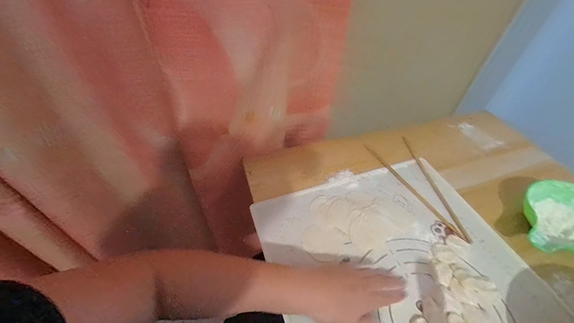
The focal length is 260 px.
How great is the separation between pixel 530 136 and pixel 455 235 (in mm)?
829

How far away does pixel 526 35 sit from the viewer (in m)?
0.875

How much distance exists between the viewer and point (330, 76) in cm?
59.1

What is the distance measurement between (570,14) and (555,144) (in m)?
0.423

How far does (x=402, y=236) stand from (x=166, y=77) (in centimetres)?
43.8

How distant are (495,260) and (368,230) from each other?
20.8 cm

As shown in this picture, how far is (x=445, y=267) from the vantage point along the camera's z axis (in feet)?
1.347

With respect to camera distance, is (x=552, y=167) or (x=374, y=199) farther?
(x=552, y=167)

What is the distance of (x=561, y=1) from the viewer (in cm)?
80.3

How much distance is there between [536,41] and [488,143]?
55.5cm

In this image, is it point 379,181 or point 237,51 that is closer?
point 237,51

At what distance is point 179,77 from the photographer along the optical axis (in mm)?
326

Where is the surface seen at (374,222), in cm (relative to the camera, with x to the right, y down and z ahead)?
(15.6, 10.9, 46.2)

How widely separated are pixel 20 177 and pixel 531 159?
102.9cm

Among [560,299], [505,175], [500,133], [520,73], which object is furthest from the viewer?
[520,73]

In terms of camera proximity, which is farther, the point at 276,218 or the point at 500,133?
the point at 500,133

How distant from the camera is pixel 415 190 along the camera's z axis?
1.703 ft

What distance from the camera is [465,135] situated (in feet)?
2.122

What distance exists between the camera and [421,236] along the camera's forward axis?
17.67 inches

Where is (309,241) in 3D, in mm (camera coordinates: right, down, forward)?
(38, 136, 441)

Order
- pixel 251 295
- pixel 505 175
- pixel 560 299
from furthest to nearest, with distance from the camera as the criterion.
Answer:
pixel 505 175 > pixel 560 299 > pixel 251 295

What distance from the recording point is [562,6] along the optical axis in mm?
807

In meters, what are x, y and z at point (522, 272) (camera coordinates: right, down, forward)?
(0.380, 0.179, 0.415)
